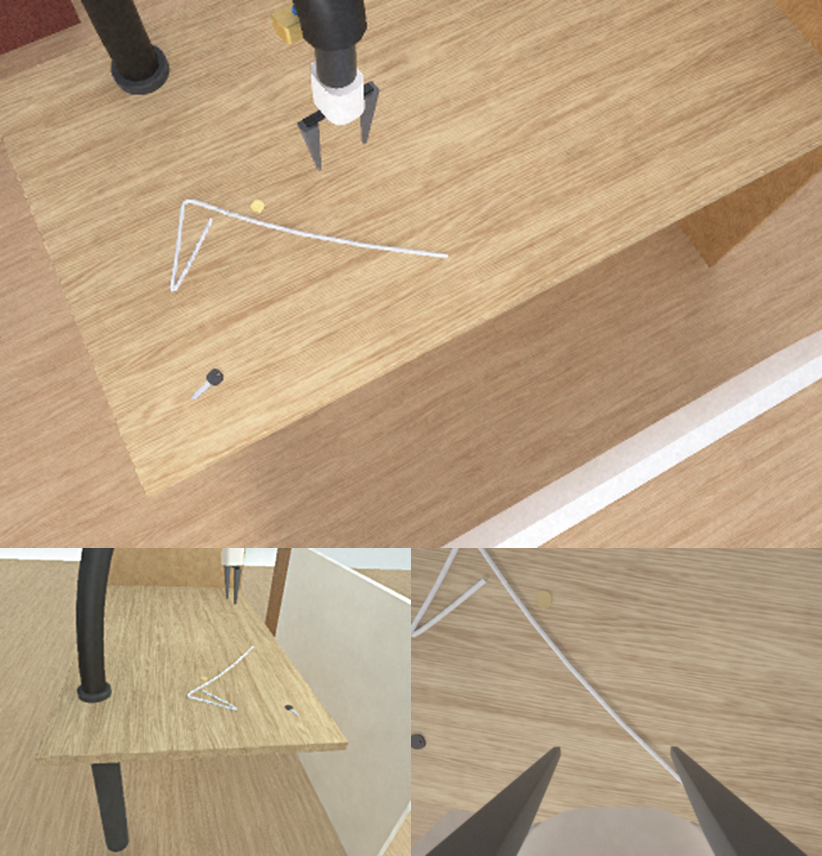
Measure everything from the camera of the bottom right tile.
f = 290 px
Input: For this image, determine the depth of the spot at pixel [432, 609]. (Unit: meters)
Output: About 0.361 meters.
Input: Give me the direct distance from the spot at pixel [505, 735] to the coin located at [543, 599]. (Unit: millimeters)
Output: About 188 millimeters.
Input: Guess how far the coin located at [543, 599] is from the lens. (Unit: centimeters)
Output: About 34.6 centimeters.
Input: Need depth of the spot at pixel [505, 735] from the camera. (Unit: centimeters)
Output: About 39.7 centimeters.
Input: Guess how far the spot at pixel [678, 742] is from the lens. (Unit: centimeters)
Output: About 38.1 centimeters.
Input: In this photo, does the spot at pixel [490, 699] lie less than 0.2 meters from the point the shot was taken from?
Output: No.
